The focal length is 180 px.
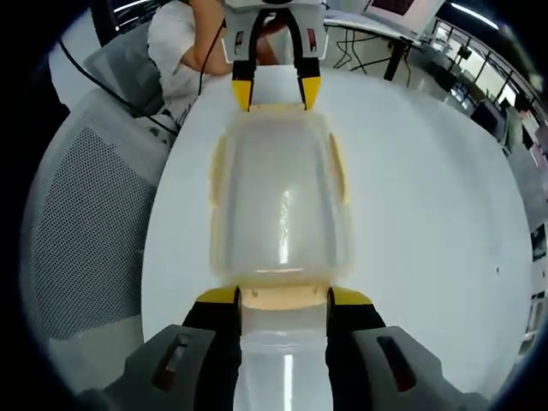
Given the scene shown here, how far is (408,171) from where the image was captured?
211 millimetres

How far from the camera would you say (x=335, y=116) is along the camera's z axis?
9.91 inches

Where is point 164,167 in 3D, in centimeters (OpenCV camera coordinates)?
(-16.7, -5.9, 21.8)

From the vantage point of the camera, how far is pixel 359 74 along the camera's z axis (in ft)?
1.091

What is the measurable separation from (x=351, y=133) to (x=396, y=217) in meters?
0.136

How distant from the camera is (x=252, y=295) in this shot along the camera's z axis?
0.116 m

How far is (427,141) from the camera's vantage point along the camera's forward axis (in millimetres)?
242

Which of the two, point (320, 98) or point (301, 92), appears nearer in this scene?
point (301, 92)

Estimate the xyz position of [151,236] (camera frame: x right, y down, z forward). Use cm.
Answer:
(-15.8, 3.5, 17.9)

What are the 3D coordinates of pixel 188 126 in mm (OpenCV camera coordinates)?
(-152, -135, 250)

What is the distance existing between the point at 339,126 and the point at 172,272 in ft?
0.961

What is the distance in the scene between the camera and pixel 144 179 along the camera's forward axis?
0.203m

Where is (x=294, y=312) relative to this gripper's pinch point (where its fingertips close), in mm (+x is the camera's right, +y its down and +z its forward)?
(2, 42, 22)

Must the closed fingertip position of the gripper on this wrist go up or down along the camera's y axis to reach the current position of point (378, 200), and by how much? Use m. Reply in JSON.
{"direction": "up", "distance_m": 0.064}

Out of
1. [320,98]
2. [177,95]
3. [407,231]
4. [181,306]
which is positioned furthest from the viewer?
[177,95]

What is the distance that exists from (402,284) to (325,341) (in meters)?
0.102

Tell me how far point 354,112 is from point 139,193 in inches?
14.07

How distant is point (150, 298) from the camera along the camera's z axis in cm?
15.0

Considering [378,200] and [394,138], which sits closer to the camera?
[378,200]

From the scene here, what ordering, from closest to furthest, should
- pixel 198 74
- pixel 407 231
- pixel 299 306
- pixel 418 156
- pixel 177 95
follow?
pixel 299 306, pixel 407 231, pixel 418 156, pixel 198 74, pixel 177 95

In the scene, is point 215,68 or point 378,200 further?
point 215,68

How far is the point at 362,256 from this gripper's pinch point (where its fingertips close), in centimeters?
8.4

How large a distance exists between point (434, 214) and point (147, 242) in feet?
1.243

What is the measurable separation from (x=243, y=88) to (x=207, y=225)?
15.1 cm

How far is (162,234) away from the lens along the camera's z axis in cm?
18.0

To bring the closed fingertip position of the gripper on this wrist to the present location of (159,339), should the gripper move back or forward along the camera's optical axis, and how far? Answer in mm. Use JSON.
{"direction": "back", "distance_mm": 83}

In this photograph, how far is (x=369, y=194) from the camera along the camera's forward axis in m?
0.197
